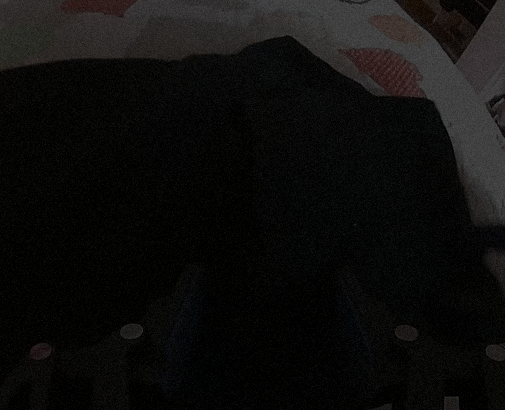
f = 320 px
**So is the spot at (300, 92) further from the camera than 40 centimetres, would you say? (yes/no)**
no

